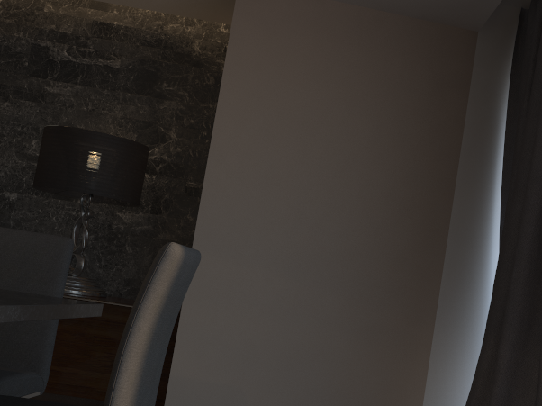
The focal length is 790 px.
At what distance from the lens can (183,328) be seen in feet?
14.0

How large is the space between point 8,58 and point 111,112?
72 centimetres

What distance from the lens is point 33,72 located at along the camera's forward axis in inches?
217

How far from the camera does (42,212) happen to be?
5.40 metres

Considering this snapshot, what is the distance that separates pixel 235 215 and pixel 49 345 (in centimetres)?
147

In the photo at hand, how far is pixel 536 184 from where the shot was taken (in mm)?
3356

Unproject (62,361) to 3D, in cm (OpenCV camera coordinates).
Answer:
(-111, 86, 456)

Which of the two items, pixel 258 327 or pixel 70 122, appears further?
pixel 70 122

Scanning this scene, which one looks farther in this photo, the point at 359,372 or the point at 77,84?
the point at 77,84

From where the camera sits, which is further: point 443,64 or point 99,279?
point 99,279

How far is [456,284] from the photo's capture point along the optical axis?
426cm

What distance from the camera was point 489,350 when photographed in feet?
11.5

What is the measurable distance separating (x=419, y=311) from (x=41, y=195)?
258 centimetres

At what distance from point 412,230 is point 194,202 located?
162 centimetres

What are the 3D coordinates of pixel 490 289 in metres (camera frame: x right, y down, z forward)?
(1.20, 0.48, 4.25)

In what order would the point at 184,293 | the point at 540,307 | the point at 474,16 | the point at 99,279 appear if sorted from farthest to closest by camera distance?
the point at 99,279 → the point at 474,16 → the point at 540,307 → the point at 184,293

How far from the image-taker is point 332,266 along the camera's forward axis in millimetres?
4279

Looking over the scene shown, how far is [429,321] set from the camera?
4237 mm

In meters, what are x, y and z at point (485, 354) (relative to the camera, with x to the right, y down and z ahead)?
(0.97, 0.69, 3.50)

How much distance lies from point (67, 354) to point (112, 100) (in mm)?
1727

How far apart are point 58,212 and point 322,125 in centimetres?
196

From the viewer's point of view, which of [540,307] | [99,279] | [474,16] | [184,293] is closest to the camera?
[184,293]

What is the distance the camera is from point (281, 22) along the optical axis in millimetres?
4428
